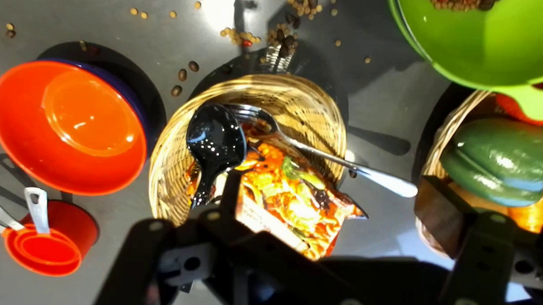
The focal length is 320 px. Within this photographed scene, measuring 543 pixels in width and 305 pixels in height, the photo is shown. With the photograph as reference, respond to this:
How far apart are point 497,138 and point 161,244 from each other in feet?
0.929

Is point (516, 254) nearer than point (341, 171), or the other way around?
point (516, 254)

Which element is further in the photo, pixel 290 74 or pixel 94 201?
pixel 94 201

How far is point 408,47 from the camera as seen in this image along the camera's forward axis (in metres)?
0.303

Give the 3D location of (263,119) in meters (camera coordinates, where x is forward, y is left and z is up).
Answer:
(0.298, 0.008, 0.030)

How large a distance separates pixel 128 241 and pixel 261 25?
24.5 cm

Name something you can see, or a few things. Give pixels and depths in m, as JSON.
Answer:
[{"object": "metal fork", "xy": [342, 161], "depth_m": 0.290}, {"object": "black ladle", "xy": [216, 137], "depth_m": 0.275}, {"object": "green bowl", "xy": [456, 46], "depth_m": 0.277}, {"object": "tan woven basket", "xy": [315, 102], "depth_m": 0.263}, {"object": "colourful food packet", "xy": [293, 196], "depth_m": 0.291}, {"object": "red bowl", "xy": [90, 121], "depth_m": 0.344}]

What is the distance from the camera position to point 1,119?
29.9 cm

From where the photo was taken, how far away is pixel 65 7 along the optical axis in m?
0.292

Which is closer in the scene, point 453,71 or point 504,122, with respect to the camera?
point 453,71

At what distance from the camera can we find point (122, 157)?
35.9cm

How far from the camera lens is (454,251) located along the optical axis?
0.130 m

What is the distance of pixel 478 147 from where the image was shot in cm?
27.5

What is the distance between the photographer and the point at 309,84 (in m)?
0.263

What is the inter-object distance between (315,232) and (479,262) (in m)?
0.218

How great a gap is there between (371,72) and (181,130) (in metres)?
0.189

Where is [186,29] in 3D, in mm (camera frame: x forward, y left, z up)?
(299, 78, 114)

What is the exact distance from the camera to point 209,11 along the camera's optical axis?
0.953 ft
